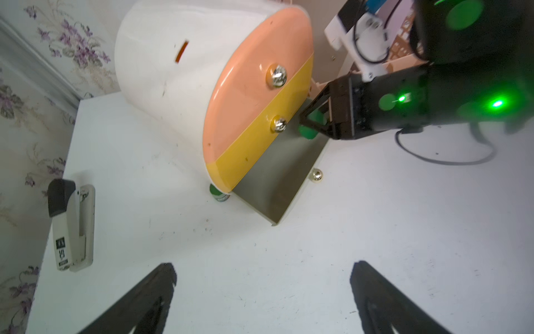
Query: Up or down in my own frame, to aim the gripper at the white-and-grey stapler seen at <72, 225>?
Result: down
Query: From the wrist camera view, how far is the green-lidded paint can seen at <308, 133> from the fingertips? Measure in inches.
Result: 8.8 in
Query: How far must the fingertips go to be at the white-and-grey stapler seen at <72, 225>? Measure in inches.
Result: 15.6 in
